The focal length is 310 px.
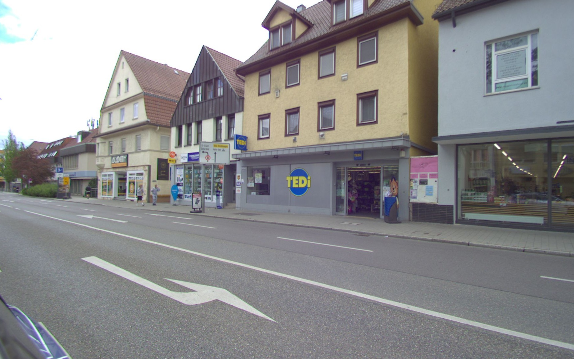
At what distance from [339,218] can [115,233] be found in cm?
919

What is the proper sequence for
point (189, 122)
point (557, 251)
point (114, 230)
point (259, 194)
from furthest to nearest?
point (189, 122) → point (259, 194) → point (114, 230) → point (557, 251)

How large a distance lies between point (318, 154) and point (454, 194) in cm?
640

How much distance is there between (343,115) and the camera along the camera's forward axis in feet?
49.2

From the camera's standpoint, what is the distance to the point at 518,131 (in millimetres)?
9692

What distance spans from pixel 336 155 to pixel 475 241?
7.66 metres

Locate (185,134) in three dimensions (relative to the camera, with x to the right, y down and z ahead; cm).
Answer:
(-805, -348, 2409)

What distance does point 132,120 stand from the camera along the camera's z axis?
30.2m

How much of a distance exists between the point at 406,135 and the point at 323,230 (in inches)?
217

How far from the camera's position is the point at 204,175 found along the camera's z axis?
74.2 feet

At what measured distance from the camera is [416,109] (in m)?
13.7

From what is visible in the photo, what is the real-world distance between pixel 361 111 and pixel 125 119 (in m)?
26.6

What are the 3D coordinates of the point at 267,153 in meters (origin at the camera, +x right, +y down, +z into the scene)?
(-1.11, -1.43, 17.05)

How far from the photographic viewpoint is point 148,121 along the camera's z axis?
27.3m

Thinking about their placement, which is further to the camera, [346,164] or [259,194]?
[259,194]

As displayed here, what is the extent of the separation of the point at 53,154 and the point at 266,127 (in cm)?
8105

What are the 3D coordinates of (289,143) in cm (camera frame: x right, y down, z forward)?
(14, -195, 1718)

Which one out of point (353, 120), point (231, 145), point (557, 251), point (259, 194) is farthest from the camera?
point (231, 145)

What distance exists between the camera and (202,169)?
22.5 metres

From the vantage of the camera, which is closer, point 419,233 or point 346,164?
point 419,233

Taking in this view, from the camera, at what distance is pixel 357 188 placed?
19108 mm

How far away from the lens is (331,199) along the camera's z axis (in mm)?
15258

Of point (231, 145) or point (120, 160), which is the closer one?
point (231, 145)
